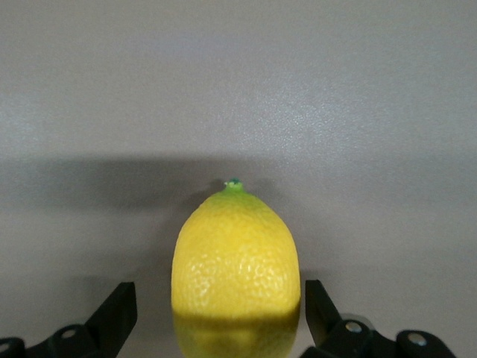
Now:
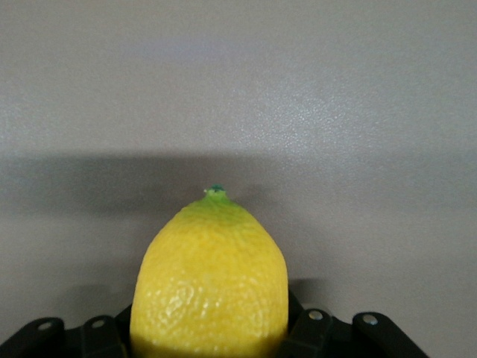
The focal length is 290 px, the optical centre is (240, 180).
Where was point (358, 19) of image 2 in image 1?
[345, 36]
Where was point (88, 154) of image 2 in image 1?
[109, 155]
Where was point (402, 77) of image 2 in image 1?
[384, 86]
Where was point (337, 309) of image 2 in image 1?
[328, 290]
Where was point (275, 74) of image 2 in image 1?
[273, 84]
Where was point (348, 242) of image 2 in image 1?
[337, 230]
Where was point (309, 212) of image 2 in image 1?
[303, 204]
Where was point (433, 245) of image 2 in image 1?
[412, 234]
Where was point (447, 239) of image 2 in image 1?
[424, 228]
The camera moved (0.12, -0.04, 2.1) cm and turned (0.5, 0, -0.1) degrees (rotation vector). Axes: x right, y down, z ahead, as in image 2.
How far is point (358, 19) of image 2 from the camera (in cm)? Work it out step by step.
Same point in image 1: (345, 36)
Lens distortion: small
Corrected for the turn = (345, 36) rotated by (-0.5, 0, 0.1) degrees = (345, 39)
Shift in y = 39 - 19 = 20 px
Pixels from centre = 39 - 180 = -141 px
Depth = (focal length * move down - pixels from centre * move ahead) / shift = (290 * (-0.04) - (-141) * 2.1) / 20 = (-11.6 - (-296.1)) / 20 = 284.5 / 20 = 14.2 cm
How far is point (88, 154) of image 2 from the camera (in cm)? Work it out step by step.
Same point in image 1: (109, 155)
Lens distortion: small
Corrected for the turn = (109, 155) rotated by (-0.5, 0, 0.1) degrees = (109, 157)
Shift in x = 109 - 88 = 21 px
Pixels from centre = 109 - 240 = -131 px
Depth = (focal length * move right - pixels from centre * move ahead) / shift = (290 * 0.12 - (-131) * 2.1) / 21 = (34.8 - (-275.1)) / 21 = 309.9 / 21 = 14.8 cm
